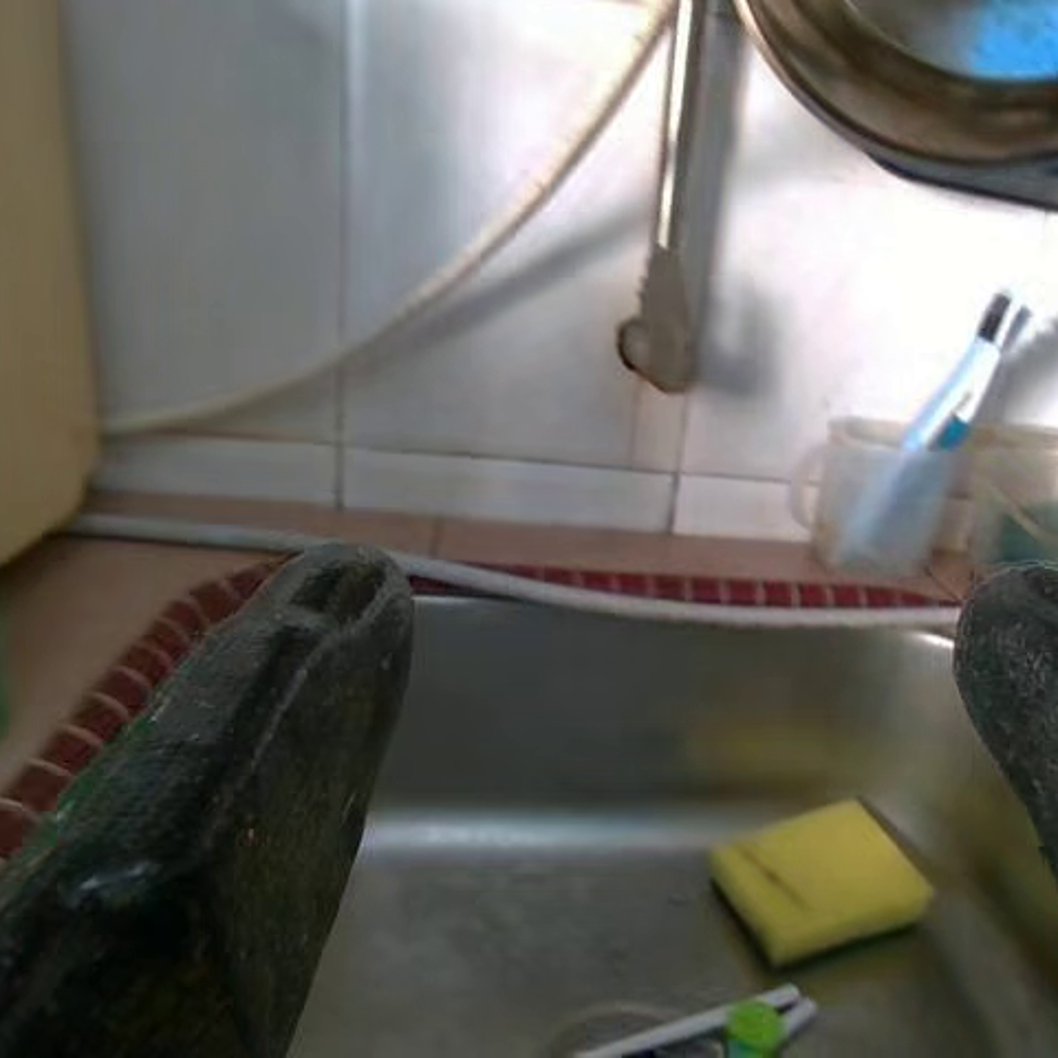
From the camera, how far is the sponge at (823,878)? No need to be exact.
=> About 45 centimetres from the camera.
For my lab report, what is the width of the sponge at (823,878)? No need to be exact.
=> About 7 centimetres across.
